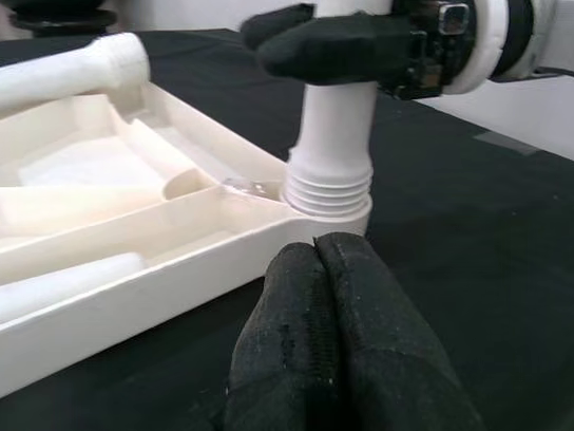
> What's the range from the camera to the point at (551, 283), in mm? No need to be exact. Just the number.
250
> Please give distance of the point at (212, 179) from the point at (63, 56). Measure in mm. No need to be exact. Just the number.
212
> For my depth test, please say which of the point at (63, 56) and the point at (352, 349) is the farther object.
point at (63, 56)
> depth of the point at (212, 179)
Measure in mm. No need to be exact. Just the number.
239
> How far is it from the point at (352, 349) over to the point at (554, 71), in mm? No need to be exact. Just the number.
219
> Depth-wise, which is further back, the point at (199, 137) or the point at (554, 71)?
point at (199, 137)
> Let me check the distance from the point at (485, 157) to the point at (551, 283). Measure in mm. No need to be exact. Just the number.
183
